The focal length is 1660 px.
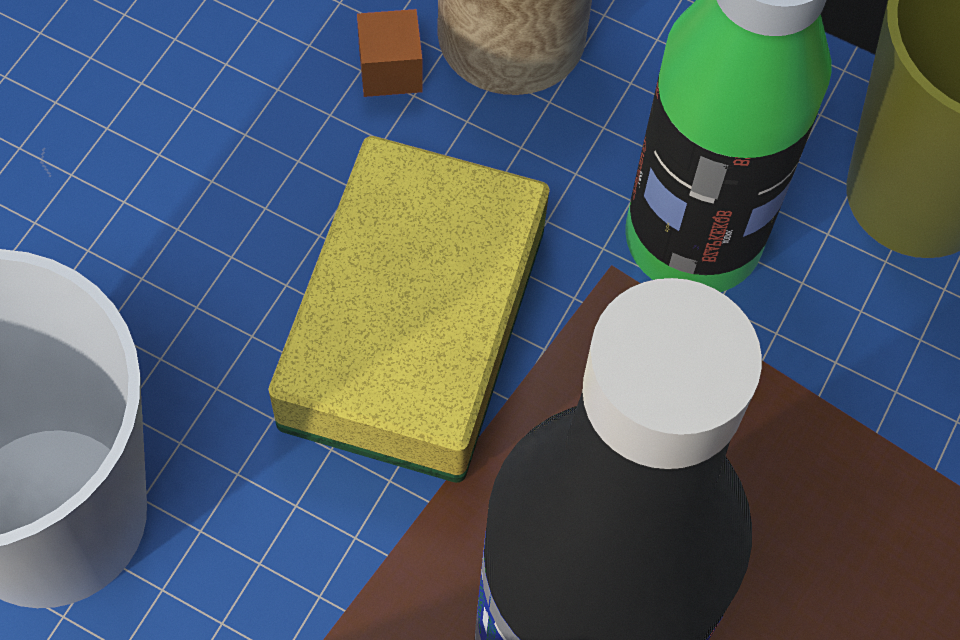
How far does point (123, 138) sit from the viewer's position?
57.5 cm

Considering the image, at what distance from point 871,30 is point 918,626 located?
622 millimetres

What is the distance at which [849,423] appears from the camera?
0.537 m

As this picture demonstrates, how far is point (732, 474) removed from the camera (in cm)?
36.2

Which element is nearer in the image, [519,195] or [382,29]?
[519,195]

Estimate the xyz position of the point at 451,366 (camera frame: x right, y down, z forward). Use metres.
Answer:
(-0.009, 0.014, 0.507)

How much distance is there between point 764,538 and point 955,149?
132mm

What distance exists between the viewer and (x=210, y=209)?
0.564 m

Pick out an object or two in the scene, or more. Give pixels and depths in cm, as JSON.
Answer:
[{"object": "block", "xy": [390, 52], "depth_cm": 56.8}]

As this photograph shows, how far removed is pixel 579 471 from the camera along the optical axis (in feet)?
1.065

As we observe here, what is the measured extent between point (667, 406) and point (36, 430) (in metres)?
0.292

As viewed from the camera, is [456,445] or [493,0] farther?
[493,0]

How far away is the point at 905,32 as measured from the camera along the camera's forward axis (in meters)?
0.526

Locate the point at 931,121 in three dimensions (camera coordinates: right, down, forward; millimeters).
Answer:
(132, -58, 484)

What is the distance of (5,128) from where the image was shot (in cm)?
57.5

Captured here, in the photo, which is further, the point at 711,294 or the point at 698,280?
the point at 698,280

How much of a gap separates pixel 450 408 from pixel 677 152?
102mm

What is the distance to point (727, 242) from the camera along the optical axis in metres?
0.522
